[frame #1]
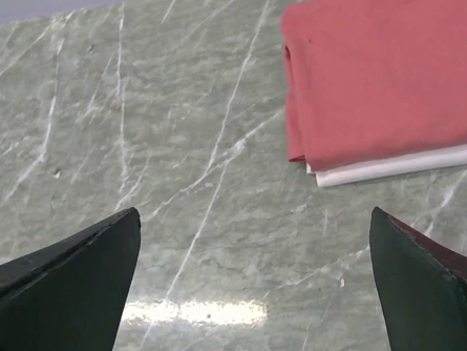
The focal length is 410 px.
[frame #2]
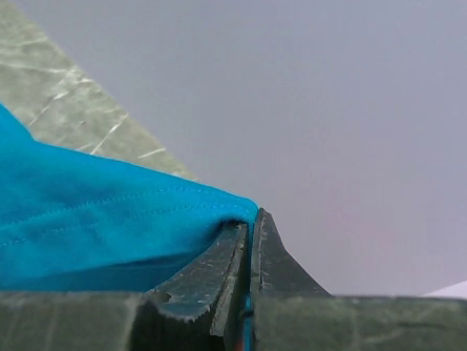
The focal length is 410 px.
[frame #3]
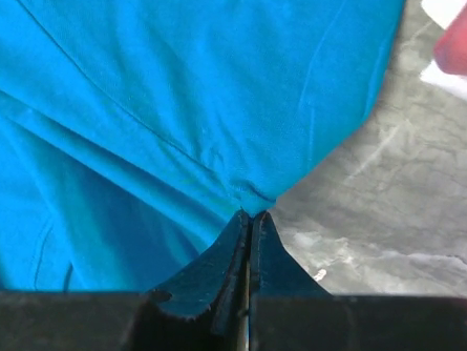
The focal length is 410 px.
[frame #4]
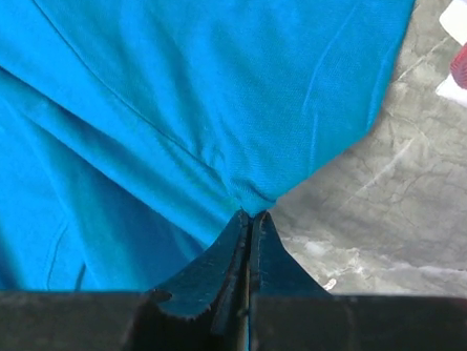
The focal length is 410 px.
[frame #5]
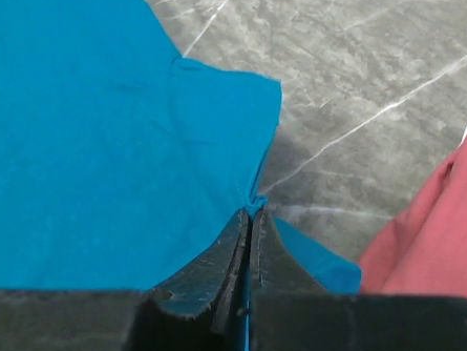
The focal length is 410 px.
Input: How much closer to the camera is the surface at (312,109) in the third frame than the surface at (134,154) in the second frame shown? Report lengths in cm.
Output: 59.5cm
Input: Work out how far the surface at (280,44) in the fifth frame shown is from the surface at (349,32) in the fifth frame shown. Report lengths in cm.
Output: approximately 6.0cm
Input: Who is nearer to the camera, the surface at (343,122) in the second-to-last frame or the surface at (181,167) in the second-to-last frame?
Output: the surface at (343,122) in the second-to-last frame
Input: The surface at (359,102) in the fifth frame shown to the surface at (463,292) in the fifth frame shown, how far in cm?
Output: approximately 16.5cm
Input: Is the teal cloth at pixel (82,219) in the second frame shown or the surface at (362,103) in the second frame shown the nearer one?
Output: the teal cloth at pixel (82,219) in the second frame shown
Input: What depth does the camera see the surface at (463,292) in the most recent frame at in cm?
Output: approximately 27.1cm
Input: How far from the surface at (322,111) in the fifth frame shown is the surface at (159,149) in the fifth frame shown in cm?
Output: approximately 13.6cm
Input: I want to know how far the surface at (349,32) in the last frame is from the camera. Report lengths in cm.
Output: approximately 34.6cm
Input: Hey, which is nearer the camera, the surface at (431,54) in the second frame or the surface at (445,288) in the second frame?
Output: the surface at (431,54) in the second frame
